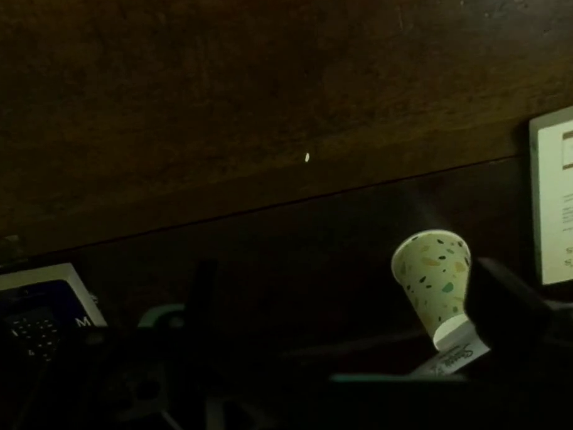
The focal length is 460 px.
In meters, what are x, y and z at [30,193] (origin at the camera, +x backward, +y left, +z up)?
(-0.471, 0.270, 0.023)

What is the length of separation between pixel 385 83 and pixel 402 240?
0.568ft

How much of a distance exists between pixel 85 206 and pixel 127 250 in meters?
0.065

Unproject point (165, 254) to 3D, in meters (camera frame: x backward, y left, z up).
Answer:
(-0.509, 0.136, -0.044)

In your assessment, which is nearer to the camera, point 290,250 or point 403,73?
point 403,73

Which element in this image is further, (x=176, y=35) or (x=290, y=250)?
(x=290, y=250)

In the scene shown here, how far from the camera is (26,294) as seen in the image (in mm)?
509

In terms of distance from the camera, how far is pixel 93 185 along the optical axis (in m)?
0.468

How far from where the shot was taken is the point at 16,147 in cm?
44.6

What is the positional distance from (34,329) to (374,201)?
1.373 feet

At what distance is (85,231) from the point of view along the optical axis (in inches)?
19.52

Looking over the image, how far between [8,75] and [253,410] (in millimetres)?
444

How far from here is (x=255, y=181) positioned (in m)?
0.465

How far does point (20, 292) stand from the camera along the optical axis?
1.665ft

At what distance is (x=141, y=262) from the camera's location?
1.686 ft

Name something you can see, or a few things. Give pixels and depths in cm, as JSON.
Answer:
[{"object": "marker", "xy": [453, 360], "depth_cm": 44.0}, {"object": "cup", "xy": [435, 279], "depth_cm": 45.9}]

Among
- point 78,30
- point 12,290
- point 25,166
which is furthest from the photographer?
point 12,290

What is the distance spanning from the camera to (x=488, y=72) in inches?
16.74
